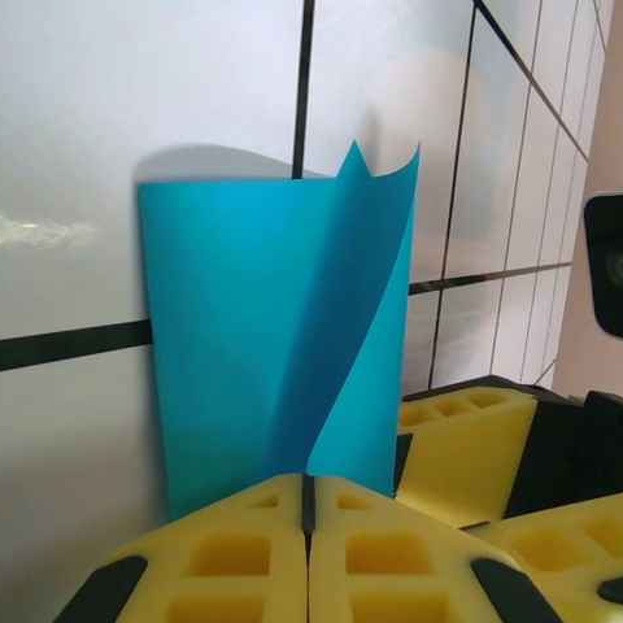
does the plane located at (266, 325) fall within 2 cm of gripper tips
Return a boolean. false
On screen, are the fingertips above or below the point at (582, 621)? above
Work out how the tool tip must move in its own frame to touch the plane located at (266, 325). left by 0.8 cm; up by 3.0 cm; forward by 1.2 cm
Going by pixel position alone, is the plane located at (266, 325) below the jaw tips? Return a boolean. false
